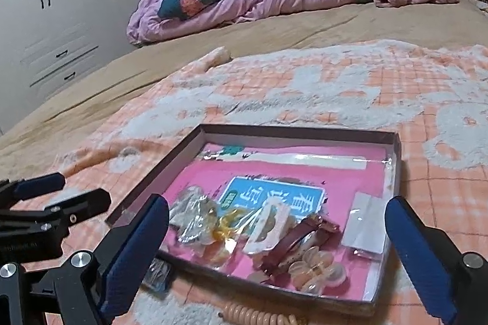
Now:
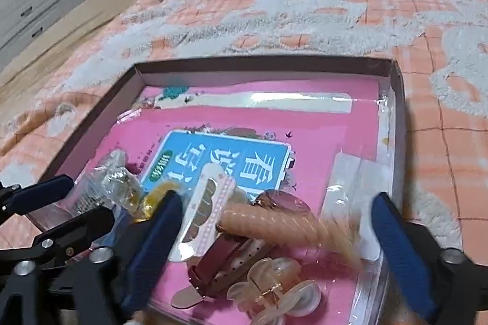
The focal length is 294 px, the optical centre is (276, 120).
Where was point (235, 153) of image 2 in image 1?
[286, 193]
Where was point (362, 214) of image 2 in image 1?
[373, 226]
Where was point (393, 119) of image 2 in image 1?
[394, 173]
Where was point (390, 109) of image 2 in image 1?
[392, 167]
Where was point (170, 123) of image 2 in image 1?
[232, 171]
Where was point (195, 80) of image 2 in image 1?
[249, 142]
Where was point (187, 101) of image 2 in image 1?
[244, 157]
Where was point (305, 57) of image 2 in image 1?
[335, 130]
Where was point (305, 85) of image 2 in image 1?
[334, 150]
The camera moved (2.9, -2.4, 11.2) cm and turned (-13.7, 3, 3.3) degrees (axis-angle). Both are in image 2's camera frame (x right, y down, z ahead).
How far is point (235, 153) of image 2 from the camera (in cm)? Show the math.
Same point in image 1: (286, 193)
Lens distortion: small
Without the rotation = (286, 193) rotated by (13.7, -3, -3.3) degrees = (273, 121)
Parallax in x = 273 - 235 = 38 px
Pixels from centre = 273 - 276 = -3 px
Depth = (focal length * move right - pixels from centre * move ahead) / parallax = (294 * 2.9 - (-3) * 11.2) / 38 = (852.6 - (-33.6)) / 38 = 886.2 / 38 = 23.3 cm
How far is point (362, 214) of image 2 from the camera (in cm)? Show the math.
Same point in image 1: (373, 226)
Lens distortion: too large to triangulate
Estimated depth ≈ 16.4 cm
